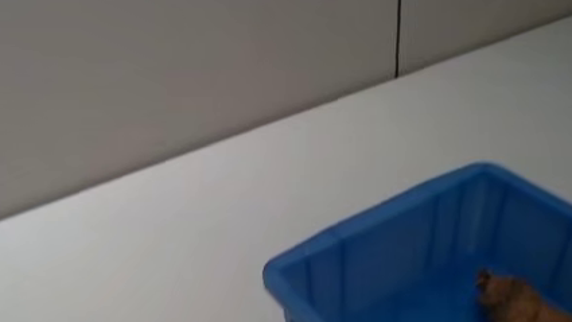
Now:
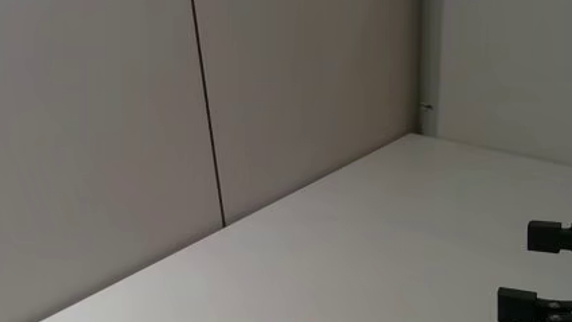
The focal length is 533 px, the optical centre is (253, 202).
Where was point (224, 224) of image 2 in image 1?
[397, 74]
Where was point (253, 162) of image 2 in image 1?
[441, 7]
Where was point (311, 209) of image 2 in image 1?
[498, 67]
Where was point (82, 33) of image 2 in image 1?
out of view
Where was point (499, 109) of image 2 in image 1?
out of view
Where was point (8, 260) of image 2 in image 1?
[191, 76]
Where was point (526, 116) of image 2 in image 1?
out of view
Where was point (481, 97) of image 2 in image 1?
out of view
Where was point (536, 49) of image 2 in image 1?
out of view
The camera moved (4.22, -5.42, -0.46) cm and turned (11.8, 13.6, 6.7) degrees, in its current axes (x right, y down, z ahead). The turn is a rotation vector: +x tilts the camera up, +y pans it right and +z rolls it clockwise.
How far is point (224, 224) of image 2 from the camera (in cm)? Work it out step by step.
Match in image 1: (397, 74)
Lens distortion: small
Without the rotation = (397, 74) rotated by (-11.8, -13.6, -6.7) degrees = (256, 181)
Disparity in y = 181 - 224 = -43 px
Pixels from centre = 181 - 202 = -21 px
Depth = (focal length * move down - pixels from centre * move ahead) / disparity = (533 * (-5.42) - (-21) * (-0.46)) / (-43) = (-2888.86 - 9.66) / (-43) = -2898.52 / (-43) = 67.4 cm
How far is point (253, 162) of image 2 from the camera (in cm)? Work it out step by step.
Match in image 1: (441, 7)
Lens distortion: small
Without the rotation = (441, 7) rotated by (-11.8, -13.6, -6.7) degrees = (286, 119)
Disparity in y = 119 - 162 = -43 px
Pixels from centre = 119 - 202 = -83 px
Depth = (focal length * move down - pixels from centre * move ahead) / disparity = (533 * (-5.42) - (-83) * (-0.46)) / (-43) = (-2888.86 - 38.18) / (-43) = -2927.04 / (-43) = 68.1 cm
